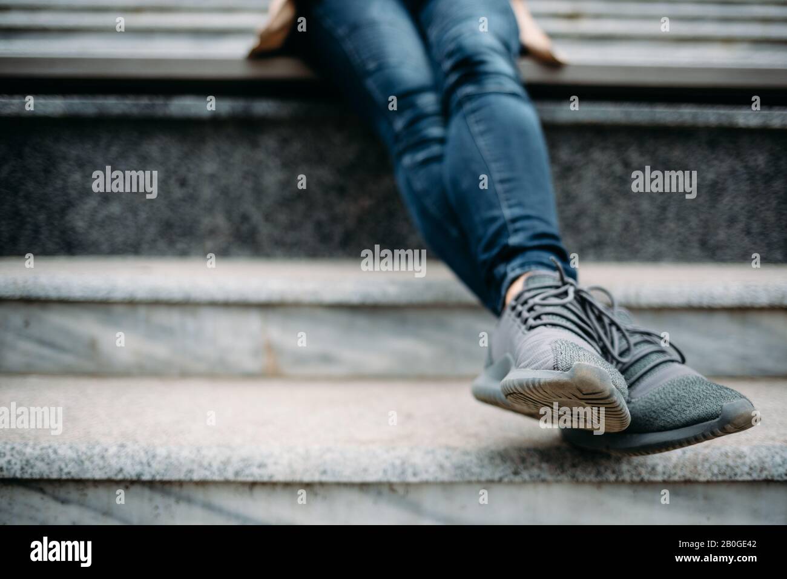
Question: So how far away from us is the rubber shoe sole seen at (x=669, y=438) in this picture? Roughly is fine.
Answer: 524 millimetres

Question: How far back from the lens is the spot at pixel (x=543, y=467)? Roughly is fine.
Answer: 593 millimetres

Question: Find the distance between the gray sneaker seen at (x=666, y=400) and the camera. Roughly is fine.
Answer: 531 millimetres

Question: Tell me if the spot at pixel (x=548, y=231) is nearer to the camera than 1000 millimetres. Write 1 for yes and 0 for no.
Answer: 1

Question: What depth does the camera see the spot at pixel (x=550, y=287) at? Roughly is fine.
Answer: 624 millimetres

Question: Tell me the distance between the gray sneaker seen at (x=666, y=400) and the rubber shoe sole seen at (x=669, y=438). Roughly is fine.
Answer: 36 millimetres

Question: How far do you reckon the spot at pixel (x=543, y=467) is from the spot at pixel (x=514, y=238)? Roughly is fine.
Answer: 261 millimetres

